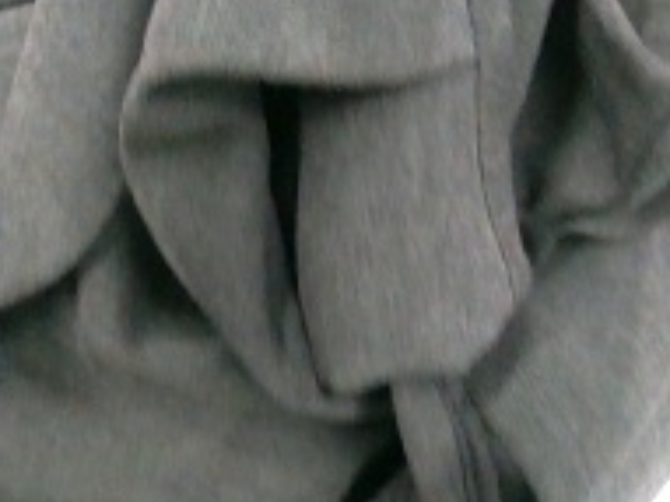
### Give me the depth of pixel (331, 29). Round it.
About 10 cm.

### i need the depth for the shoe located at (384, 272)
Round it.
I can't answer that: there isn't a shoe in the photo.

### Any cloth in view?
Yep

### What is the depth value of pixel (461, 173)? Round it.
Looks like 11 cm.

